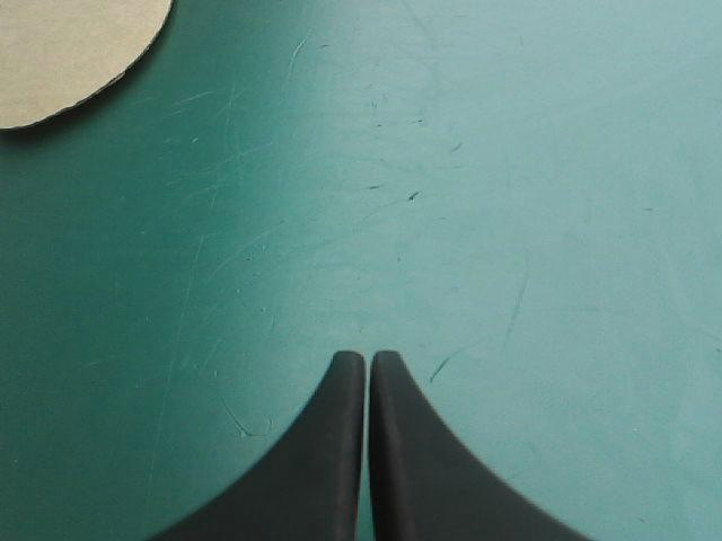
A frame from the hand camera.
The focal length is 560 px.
<question>If I drew a straight line from the spot at pixel (613, 253) to the spot at pixel (301, 347), how long would it be? I need it in cm. Round it.</question>
<answer>approx 13 cm</answer>
<question>If I drew a straight line from the spot at pixel (240, 312) to the spot at pixel (139, 301), how long would it be? I need it in cm. Round it.</question>
<answer>approx 4 cm</answer>
<question>If I drew a straight line from the spot at pixel (146, 255) to the spot at pixel (433, 330), how long would it be? I need it in cm. Round it.</question>
<answer>approx 13 cm</answer>
<question>Could you estimate how far the spot at pixel (433, 330) is from the camera? I need it in cm. Round it.</question>
<answer>Around 22 cm.</answer>
